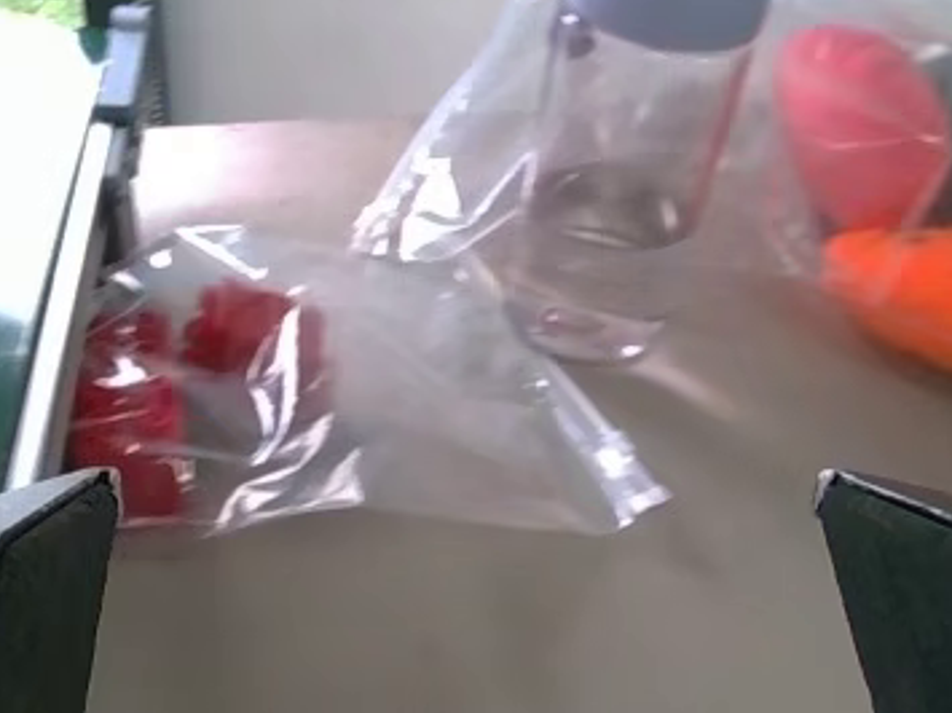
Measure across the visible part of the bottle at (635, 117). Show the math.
Real size ≈ 6.2 cm
Edges: (541, 90), (721, 143)
Size in the image = sqrt((721 - 541)^2 + (143 - 90)^2) = 188 px
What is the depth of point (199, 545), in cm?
31.4
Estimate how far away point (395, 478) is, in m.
0.34
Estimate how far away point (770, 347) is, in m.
0.41
